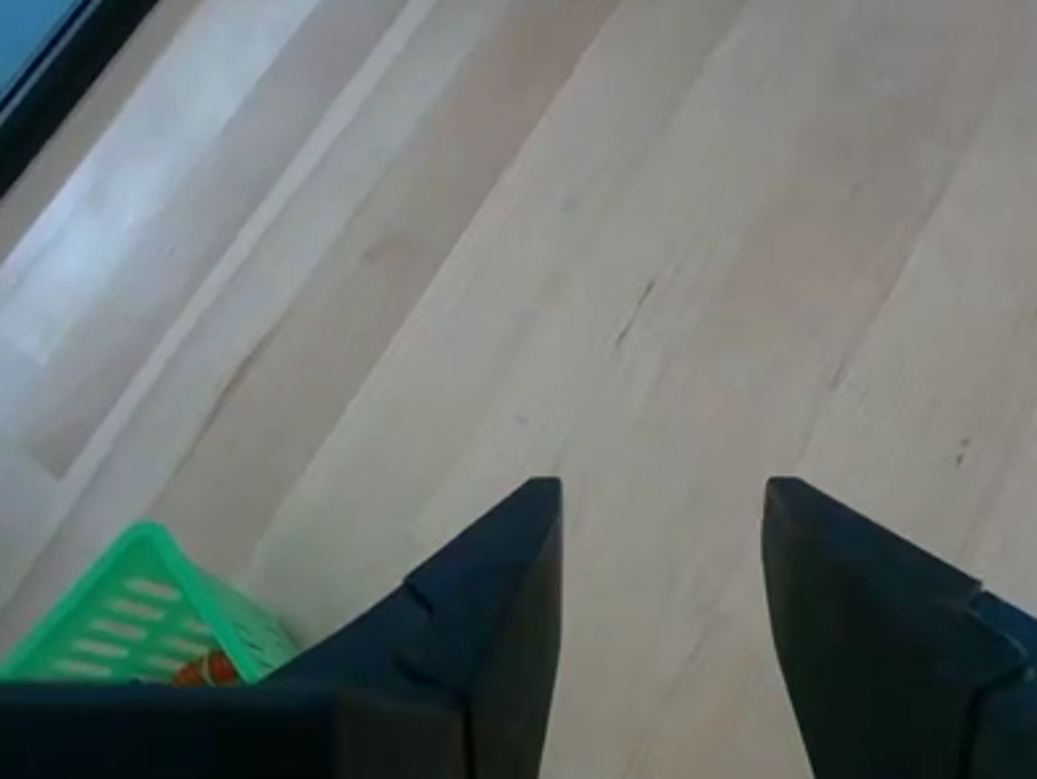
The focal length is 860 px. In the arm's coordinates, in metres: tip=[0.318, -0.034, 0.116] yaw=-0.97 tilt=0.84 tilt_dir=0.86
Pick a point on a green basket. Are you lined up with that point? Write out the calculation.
Green basket: at (148, 611)
Going straight down, the gripper lands at: (756, 650)
Gap right in the picture ≈ -0.161 m
Gap up in the picture ≈ 0.011 m
Picture right, in the arm's axes = (cos(yaw), sin(yaw)) = (cos(-0.97), sin(-0.97)) = (0.565, -0.825)
Picture up, in the arm's axes = (-sin(yaw), cos(yaw)) = (0.825, 0.565)
Move = gap right × picture right + gap up × picture up = -0.161 × (0.565, -0.825) + 0.011 × (0.825, 0.565) = (-0.082, 0.139) m
New position = tip + move = (0.318, -0.034) + (-0.082, 0.139) = (0.236, 0.105) m
Length of the move = √((-0.082)² + 0.139²) = 0.161 m
Lined up (within 0.02 m)? 0.161 ≥ 0.02, so no
